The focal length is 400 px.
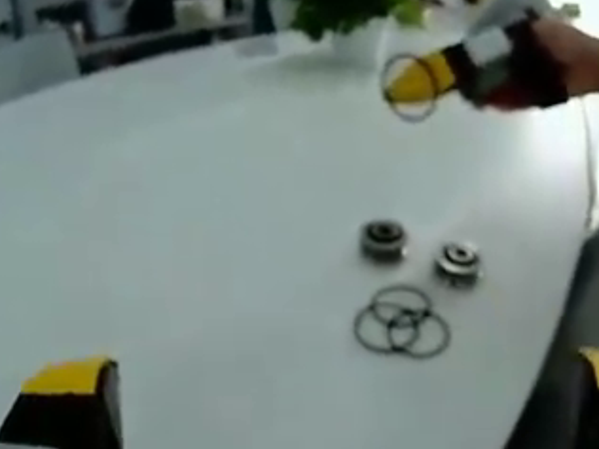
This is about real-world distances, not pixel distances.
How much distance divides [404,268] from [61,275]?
303mm

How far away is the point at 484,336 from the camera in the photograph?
0.260 meters

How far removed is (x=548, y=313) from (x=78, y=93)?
0.994 meters

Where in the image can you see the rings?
(404, 323)

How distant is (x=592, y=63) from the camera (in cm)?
24.6

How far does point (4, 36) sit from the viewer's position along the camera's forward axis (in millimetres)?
1775

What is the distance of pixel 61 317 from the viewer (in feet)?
0.917

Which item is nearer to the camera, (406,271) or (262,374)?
(262,374)

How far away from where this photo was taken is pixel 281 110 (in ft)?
2.171

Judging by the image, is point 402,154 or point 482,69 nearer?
point 482,69

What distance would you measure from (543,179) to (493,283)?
0.229 metres

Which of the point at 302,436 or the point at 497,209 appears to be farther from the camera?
the point at 497,209

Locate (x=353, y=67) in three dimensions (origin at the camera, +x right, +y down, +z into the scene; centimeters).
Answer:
(12.9, -38.4, 92.6)

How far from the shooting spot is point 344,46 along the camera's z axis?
2.967 ft

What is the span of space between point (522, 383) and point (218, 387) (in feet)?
0.638

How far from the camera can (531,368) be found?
23.0 cm

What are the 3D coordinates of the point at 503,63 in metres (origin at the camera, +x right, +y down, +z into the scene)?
(0.150, -0.117, 0.253)

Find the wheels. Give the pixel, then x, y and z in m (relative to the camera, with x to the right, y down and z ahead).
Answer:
(385, 241), at (0.072, 0.015, 0.332)

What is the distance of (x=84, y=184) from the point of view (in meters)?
0.458
